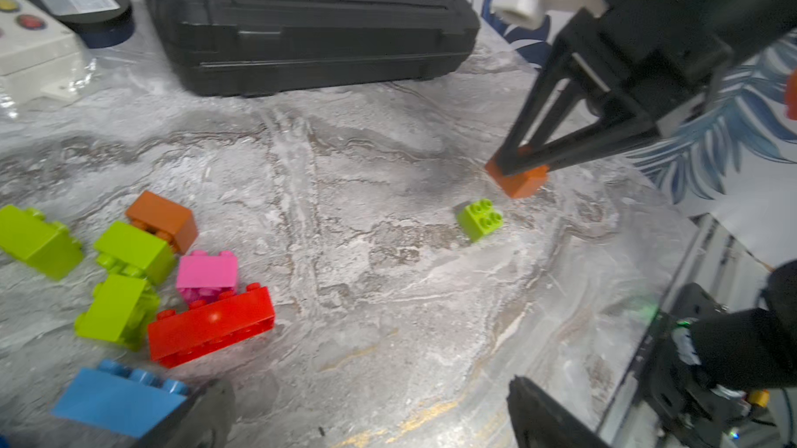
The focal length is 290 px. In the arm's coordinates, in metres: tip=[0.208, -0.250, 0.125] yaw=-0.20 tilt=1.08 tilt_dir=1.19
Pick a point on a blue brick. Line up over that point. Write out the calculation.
Blue brick: pixel (115, 403)
Where the gripper would land: (311, 415)
Offset right in the image ≈ -0.098 m
Offset up in the image ≈ 0.002 m
Image right, in the arm's axes = (cos(yaw), sin(yaw)) = (cos(-0.20), sin(-0.20)) = (0.980, -0.199)
Image up, in the arm's axes = (-sin(yaw), cos(yaw)) = (0.199, 0.980)
Move = offset right × image right + offset up × image up = -0.098 × (0.980, -0.199) + 0.002 × (0.199, 0.980) = (-0.096, 0.021) m
Target = tip + move = (0.208, -0.250) + (-0.096, 0.021) = (0.112, -0.229) m
Distance to move = √((-0.096)² + 0.021²) = 0.098 m
Already lined up (within 0.02 m)? 0.098 ≥ 0.02, so no
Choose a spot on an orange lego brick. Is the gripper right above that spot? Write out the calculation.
Orange lego brick: pixel (162, 217)
Where the gripper would land: (311, 415)
Offset right in the image ≈ -0.111 m
Offset up in the image ≈ 0.098 m
Image right, in the arm's axes = (cos(yaw), sin(yaw)) = (cos(-0.20), sin(-0.20)) = (0.980, -0.199)
Image up, in the arm's axes = (-sin(yaw), cos(yaw)) = (0.199, 0.980)
Move = offset right × image right + offset up × image up = -0.111 × (0.980, -0.199) + 0.098 × (0.199, 0.980) = (-0.089, 0.118) m
Target = tip + move = (0.208, -0.250) + (-0.089, 0.118) = (0.119, -0.132) m
Distance to move = √((-0.089)² + 0.118²) = 0.148 m
Lined up (within 0.02 m)? 0.148 ≥ 0.02, so no
